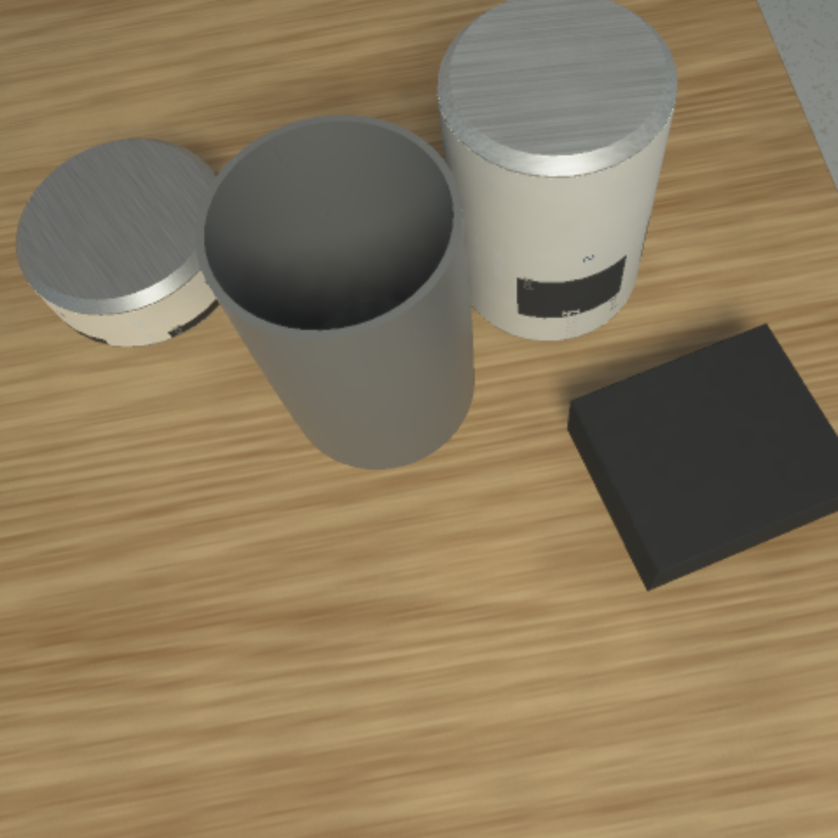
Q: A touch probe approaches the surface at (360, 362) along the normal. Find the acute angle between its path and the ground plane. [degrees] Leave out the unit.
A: 0
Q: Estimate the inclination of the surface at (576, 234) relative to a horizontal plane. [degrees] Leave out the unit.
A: 90
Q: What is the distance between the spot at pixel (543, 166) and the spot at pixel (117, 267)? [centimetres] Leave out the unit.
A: 17.8
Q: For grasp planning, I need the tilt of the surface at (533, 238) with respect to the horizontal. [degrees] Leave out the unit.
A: 90
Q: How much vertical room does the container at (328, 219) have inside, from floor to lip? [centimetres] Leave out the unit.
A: 10.3
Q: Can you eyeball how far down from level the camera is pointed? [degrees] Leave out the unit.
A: 66
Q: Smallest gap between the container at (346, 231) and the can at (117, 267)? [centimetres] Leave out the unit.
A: 3.9
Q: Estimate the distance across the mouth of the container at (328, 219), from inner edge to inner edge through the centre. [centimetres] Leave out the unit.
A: 7.3
